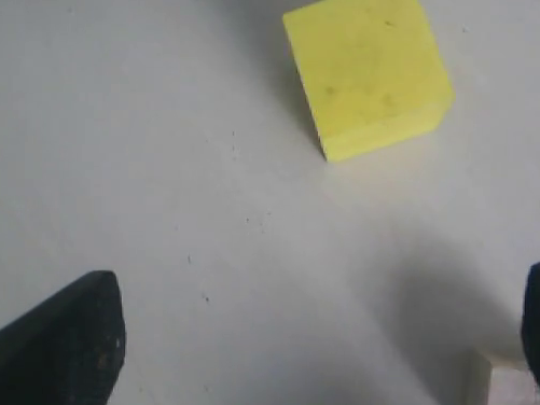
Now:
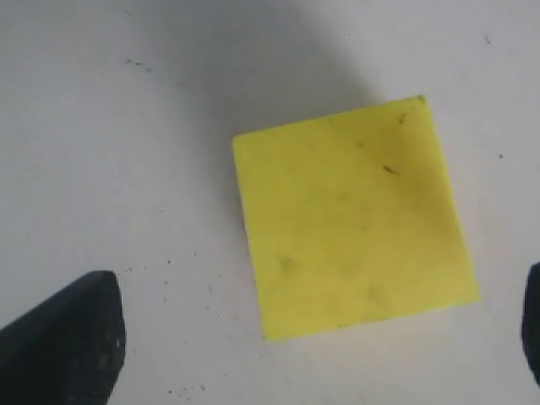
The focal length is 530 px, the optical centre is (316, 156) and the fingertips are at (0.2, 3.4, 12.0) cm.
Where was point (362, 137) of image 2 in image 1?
[369, 4]
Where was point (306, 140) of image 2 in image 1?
[332, 10]
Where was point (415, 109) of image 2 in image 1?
out of view
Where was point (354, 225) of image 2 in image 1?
[370, 61]
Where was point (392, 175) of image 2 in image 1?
[391, 27]
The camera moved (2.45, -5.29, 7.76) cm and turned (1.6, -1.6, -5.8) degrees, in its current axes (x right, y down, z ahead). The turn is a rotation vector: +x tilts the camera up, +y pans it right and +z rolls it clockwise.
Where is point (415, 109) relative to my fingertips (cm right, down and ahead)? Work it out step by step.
In image 1: out of view, so can't triangulate
Depth ≈ 14.9 cm
Right of the camera = (x − centre x) × depth ÷ focal length = (415 − 316) × 14.9 ÷ 530 = 2.8 cm
Down from the camera = (y − centre y) × depth ÷ focal length = (109 − 156) × 14.9 ÷ 530 = -1.3 cm
From the fingertips = (right, down, depth) − fingertips = (2.8, -1.3, 14.9) − (0.2, 3.4, 12.0) = (2.6, -4.7, 2.9) cm
Between the fingers? no
